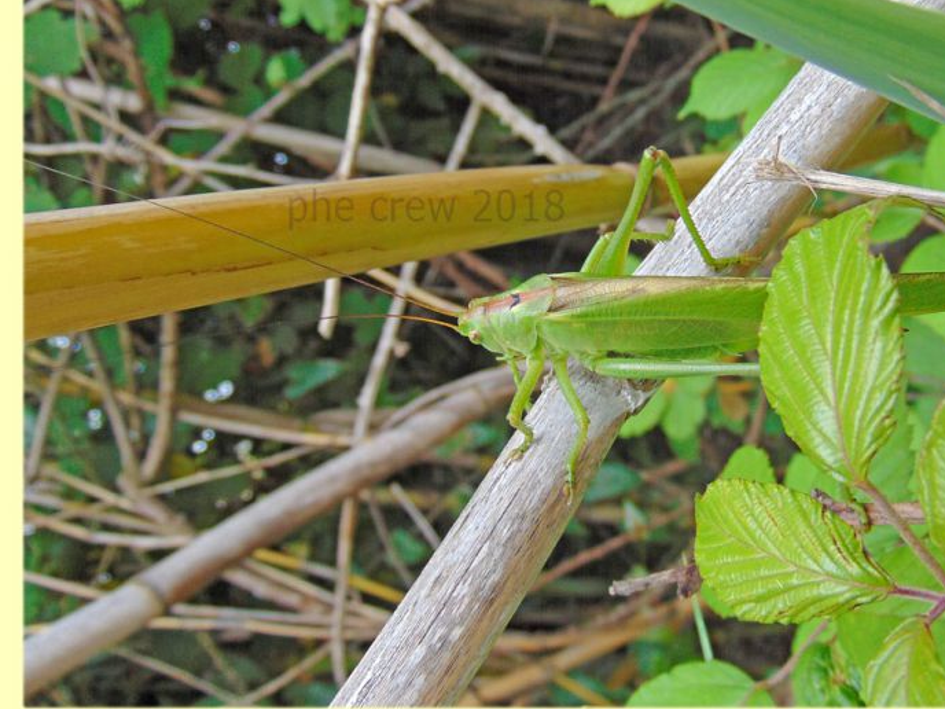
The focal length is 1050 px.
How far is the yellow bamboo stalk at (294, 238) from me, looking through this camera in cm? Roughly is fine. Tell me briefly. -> About 11 cm from the camera.
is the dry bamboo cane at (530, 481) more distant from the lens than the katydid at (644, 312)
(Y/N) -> N
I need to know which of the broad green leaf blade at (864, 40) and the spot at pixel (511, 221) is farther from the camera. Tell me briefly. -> The spot at pixel (511, 221).
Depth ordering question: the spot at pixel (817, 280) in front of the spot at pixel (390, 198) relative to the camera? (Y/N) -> Y
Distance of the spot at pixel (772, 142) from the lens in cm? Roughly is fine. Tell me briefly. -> About 12 cm.
